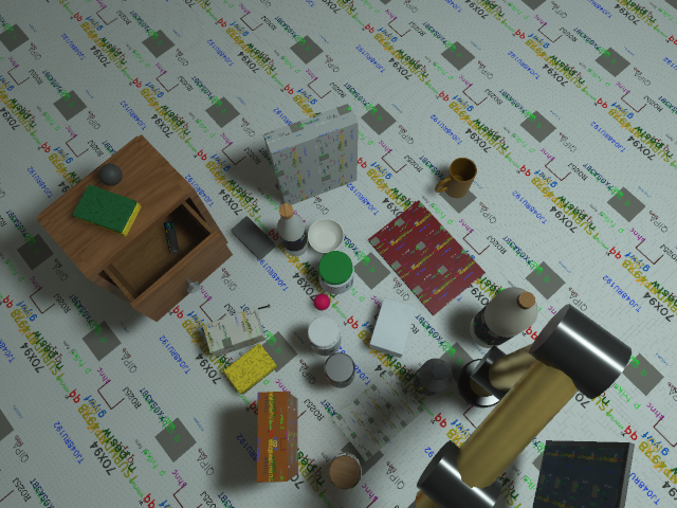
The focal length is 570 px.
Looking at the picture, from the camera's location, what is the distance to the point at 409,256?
4.557 ft

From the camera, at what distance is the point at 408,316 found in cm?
129.8

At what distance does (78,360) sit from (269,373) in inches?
17.87

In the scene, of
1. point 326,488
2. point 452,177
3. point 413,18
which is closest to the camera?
point 326,488

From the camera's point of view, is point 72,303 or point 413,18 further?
point 413,18

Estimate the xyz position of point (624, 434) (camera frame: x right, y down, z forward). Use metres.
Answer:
(0.636, 0.401, 1.263)

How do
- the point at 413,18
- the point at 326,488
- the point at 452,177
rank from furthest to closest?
1. the point at 413,18
2. the point at 452,177
3. the point at 326,488

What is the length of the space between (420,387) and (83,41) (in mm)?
1325

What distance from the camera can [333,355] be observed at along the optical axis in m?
1.210

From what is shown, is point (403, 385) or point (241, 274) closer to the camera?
point (403, 385)

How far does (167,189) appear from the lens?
111.0 cm

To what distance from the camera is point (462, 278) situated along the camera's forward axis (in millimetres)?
1369

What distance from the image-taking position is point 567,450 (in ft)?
3.352

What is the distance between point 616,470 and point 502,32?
1.214m

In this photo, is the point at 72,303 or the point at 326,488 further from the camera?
the point at 72,303

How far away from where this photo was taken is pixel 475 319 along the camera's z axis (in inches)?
50.66

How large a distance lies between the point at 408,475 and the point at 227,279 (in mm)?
616

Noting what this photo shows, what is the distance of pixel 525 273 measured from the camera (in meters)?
1.380

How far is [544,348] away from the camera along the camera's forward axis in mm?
695

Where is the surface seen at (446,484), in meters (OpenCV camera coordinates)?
(0.147, 0.313, 0.772)

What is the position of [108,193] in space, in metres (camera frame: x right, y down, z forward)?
(-0.437, -0.116, 1.081)

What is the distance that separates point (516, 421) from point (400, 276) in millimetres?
668

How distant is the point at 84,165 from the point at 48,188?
10.8cm
